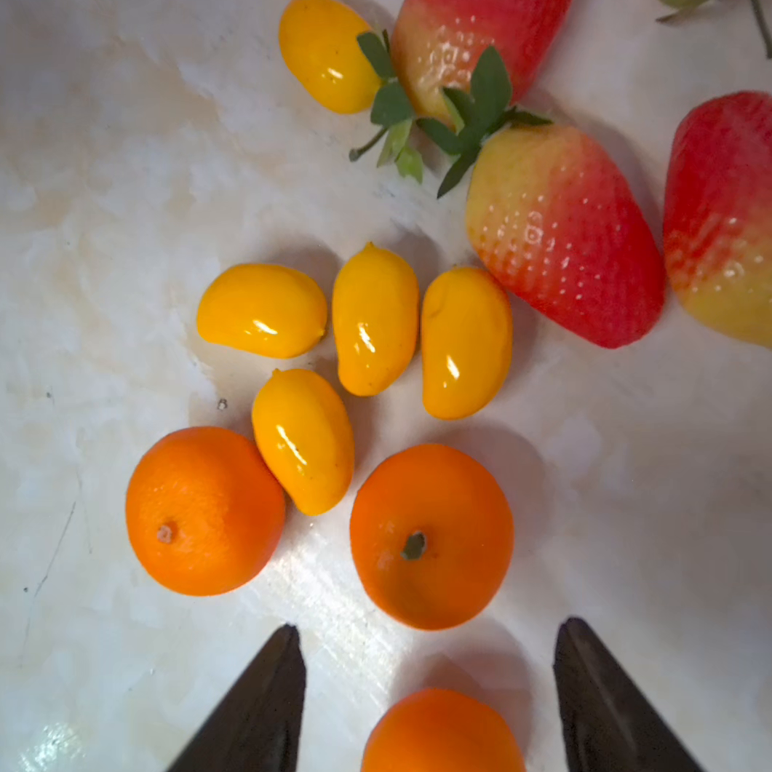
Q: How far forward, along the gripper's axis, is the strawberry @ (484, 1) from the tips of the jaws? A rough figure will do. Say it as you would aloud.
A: three inches
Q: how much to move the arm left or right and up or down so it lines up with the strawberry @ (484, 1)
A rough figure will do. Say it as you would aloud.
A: zero inches right / four inches up
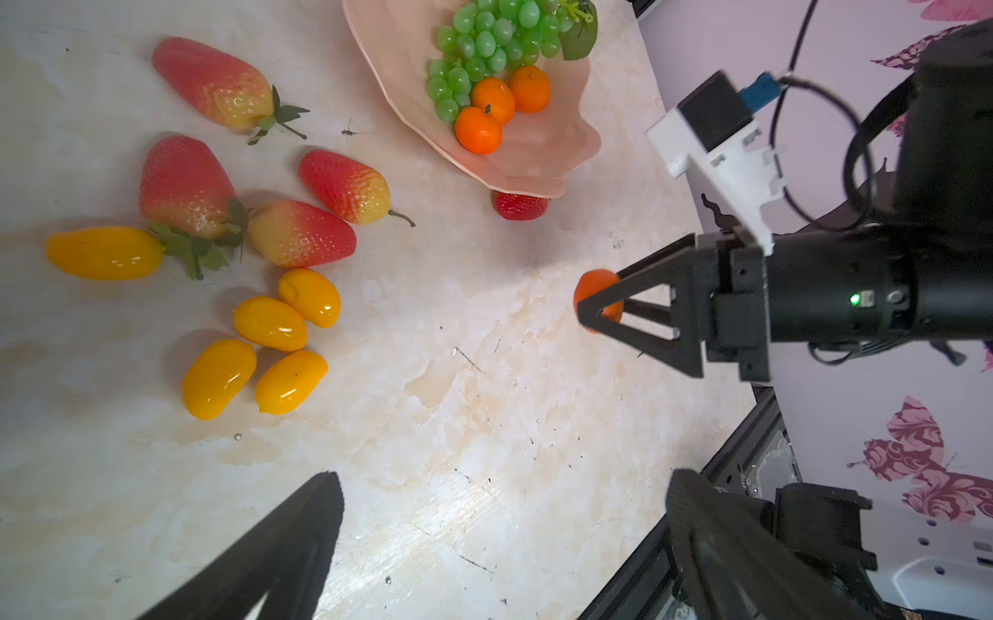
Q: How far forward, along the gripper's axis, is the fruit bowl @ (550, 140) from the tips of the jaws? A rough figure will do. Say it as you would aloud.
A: thirteen inches
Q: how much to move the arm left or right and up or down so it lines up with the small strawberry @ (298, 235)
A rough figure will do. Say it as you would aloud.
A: five inches left / one inch up
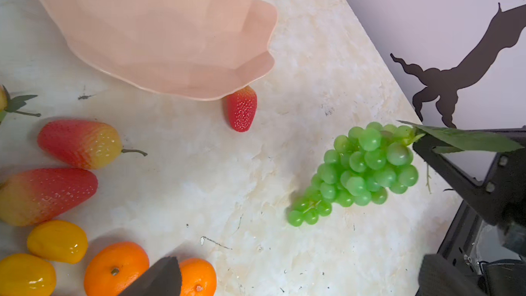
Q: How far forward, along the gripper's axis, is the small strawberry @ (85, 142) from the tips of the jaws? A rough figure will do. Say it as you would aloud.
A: five inches
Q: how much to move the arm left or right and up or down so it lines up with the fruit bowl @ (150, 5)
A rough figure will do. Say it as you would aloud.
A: seven inches left / three inches up
